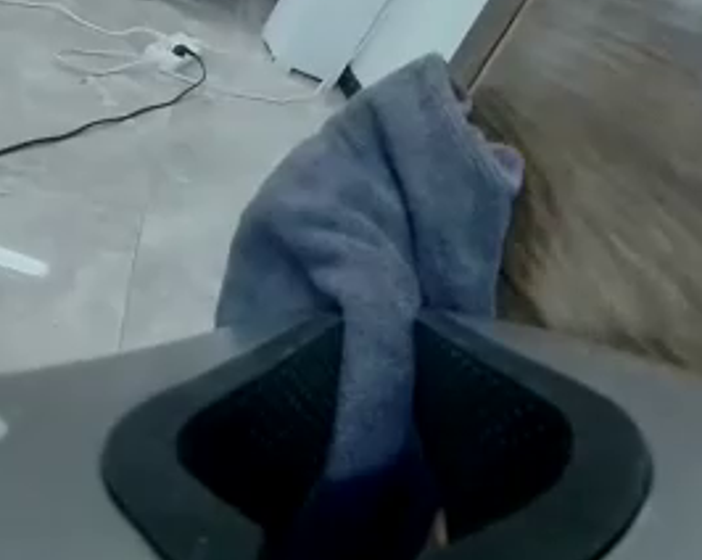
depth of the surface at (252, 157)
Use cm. approximately 78.9 centimeters
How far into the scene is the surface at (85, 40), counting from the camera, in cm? approximately 70.6 centimeters
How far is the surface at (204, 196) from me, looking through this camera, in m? approximately 0.641 meters
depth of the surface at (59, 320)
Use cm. approximately 40.2 centimeters
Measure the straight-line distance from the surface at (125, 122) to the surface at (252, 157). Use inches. approximately 10.2 inches
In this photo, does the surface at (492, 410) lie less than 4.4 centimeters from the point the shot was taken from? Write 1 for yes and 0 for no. 0
